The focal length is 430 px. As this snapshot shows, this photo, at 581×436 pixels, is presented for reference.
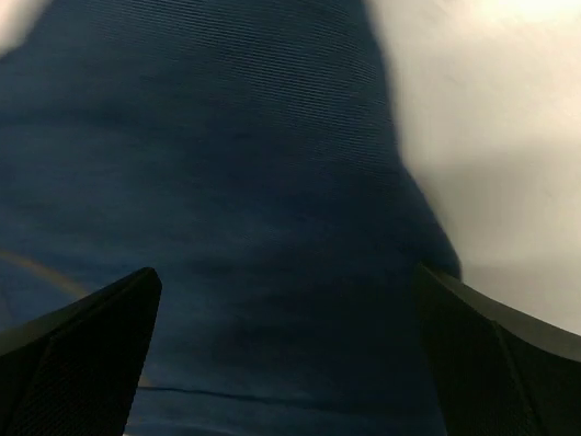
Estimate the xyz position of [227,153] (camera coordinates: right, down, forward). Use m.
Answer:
(-0.025, -0.025, 0.172)

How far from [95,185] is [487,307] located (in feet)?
0.578

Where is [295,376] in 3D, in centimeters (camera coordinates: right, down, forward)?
(0.2, 6.9, 18.8)

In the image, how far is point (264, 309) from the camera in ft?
0.609

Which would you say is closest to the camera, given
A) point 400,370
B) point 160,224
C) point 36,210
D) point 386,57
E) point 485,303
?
point 485,303

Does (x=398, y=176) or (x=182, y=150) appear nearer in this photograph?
(x=398, y=176)

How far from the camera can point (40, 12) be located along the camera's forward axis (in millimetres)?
188

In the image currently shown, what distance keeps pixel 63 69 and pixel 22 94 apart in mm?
31

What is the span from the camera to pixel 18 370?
0.246 feet

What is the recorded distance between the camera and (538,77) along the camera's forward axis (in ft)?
0.432

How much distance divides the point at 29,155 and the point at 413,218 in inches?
7.28

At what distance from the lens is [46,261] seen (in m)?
0.226

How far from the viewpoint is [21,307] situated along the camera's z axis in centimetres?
24.7

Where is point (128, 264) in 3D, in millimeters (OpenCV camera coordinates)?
(-77, 22, 207)

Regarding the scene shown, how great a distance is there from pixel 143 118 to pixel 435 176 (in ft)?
0.396

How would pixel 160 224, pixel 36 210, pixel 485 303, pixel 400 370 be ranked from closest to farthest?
pixel 485 303 → pixel 400 370 → pixel 160 224 → pixel 36 210

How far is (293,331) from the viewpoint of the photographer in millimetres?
184

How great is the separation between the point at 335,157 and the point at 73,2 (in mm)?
127

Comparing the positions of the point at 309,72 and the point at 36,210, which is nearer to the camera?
the point at 309,72

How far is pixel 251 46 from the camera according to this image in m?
0.154

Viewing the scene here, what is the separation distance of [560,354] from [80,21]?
0.200m

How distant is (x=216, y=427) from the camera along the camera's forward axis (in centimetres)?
21.4
